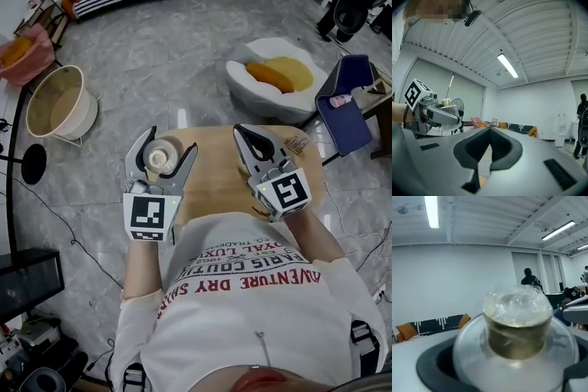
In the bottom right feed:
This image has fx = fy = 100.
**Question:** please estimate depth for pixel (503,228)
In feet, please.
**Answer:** 8.4 feet

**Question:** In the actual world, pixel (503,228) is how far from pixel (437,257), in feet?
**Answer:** 6.9 feet

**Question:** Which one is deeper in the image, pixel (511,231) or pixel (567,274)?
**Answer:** pixel (567,274)

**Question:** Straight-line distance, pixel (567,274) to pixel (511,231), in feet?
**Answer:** 13.8 feet

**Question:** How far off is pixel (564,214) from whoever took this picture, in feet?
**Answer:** 5.6 feet

